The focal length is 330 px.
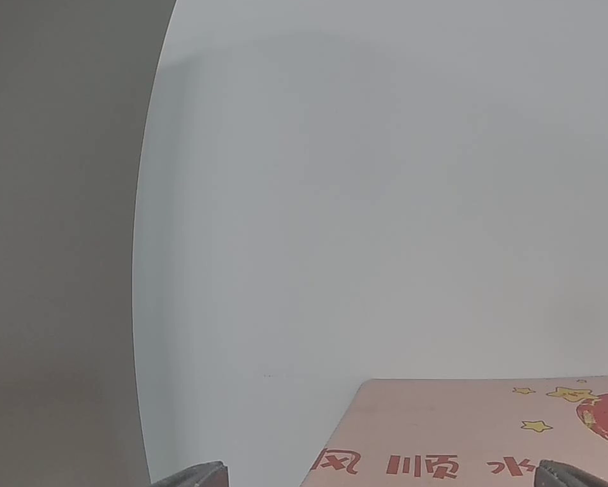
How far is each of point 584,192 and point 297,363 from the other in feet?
2.079

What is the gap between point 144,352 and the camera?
686mm

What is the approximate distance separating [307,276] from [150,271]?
356mm

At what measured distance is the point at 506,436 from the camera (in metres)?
0.267

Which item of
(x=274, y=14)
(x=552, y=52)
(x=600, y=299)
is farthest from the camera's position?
(x=274, y=14)

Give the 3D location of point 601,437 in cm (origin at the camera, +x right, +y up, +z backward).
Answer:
(30.9, -19.6, -22.0)

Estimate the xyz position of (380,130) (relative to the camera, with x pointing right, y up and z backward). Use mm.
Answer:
(138, 219, -621)

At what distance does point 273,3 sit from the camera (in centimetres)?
74.8

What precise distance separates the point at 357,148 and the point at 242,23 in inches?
18.08

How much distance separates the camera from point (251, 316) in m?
0.626

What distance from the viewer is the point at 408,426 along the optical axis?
1.061ft

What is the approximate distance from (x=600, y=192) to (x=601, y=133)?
0.133m

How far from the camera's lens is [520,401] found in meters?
0.369

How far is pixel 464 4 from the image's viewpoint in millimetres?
621

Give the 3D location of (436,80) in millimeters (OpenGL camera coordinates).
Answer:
(248, 333, -607)

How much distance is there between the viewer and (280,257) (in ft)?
2.066

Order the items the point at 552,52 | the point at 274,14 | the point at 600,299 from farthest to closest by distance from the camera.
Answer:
the point at 274,14 > the point at 552,52 > the point at 600,299

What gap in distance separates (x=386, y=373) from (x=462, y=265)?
0.768 feet

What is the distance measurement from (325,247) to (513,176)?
37.3 centimetres

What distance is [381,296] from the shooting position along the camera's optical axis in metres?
0.565

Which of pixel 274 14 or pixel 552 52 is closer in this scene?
pixel 552 52

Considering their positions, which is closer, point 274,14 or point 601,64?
point 601,64
